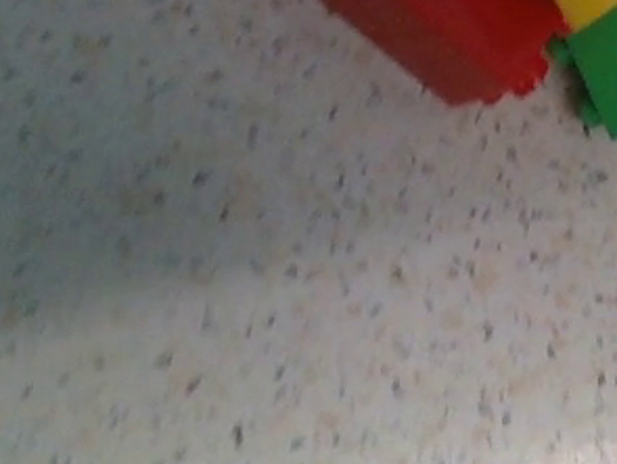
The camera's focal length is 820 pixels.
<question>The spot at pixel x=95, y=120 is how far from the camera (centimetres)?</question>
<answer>16.6 cm</answer>
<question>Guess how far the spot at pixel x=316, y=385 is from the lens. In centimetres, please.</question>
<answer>17.6 cm</answer>
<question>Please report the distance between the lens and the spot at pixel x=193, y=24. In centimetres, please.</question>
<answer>16.8 cm</answer>
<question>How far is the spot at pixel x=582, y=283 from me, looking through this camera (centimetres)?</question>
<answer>18.6 cm</answer>
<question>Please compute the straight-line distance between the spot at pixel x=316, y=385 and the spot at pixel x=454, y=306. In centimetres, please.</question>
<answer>3.5 cm</answer>
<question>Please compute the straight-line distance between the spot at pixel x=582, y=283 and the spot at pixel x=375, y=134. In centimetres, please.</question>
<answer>6.1 cm</answer>
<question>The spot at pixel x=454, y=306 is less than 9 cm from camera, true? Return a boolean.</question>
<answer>false</answer>
